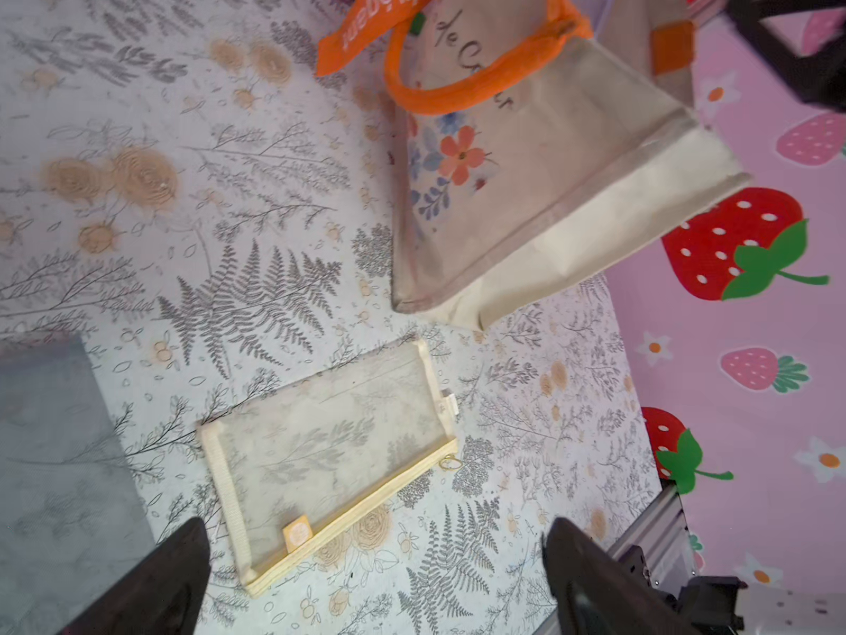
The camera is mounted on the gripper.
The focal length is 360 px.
Before approaching the bag seen at (559, 164), how far must I move horizontally and vertically to be lined up?
A) right: 11.6 centimetres, down: 7.3 centimetres
B) right: 11.6 centimetres, up: 7.3 centimetres
C) left: 11.6 centimetres, up: 7.3 centimetres
D) left: 11.6 centimetres, down: 7.3 centimetres
Answer:
B)
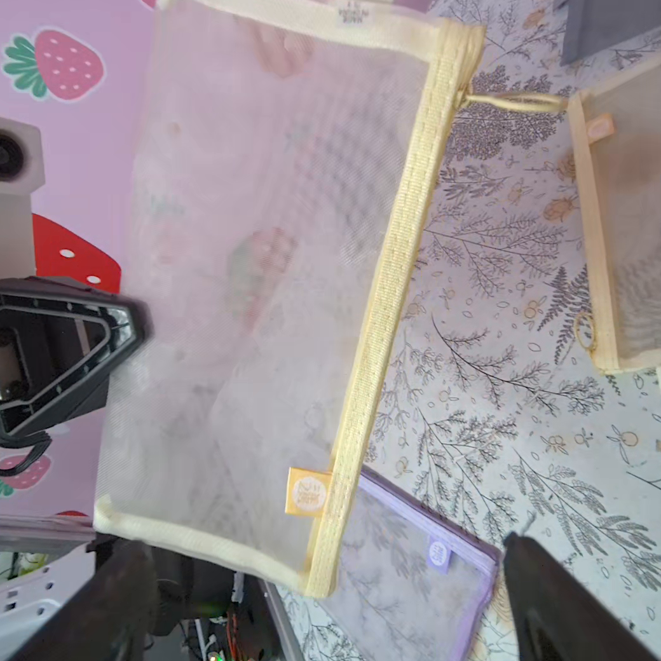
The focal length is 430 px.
Before approaching the lilac pouch, how far must I move horizontally and vertically to be lined up?
A) left: 6.8 centimetres, down: 22.0 centimetres
B) left: 6.8 centimetres, up: 22.0 centimetres
C) right: 6.8 centimetres, down: 22.0 centimetres
D) right: 6.8 centimetres, up: 22.0 centimetres
Answer:
C)
